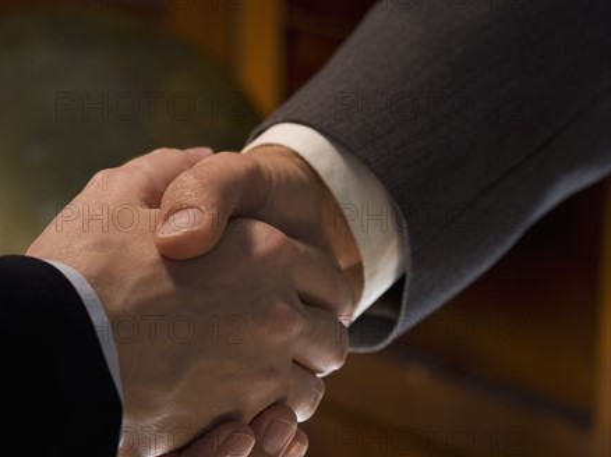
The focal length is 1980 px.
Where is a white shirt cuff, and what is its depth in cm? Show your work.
Pixel: (352, 202)
Edges: (295, 123), (398, 277)
Size in pixels = sqrt((398 - 295)^2 + (277 - 123)^2) = 185 px
Physical size: about 6.8 cm
Distance = focal length * physical size / size in pixels = 1980 * 6.8 / 185 = 72.8 cm
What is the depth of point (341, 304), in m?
0.72
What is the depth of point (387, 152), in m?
0.71
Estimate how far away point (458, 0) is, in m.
0.74
